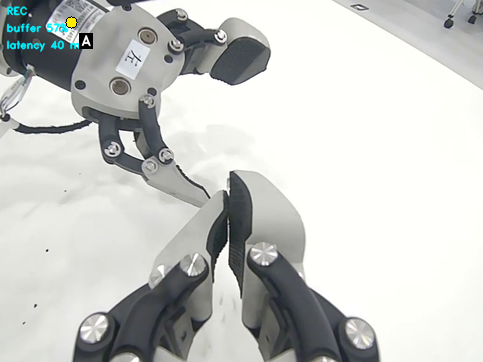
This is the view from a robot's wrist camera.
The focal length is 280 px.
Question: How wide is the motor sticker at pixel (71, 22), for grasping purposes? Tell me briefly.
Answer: Roughly 0.8 in.

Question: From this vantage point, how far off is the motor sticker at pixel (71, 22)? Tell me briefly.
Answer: 5.7 in from the camera.

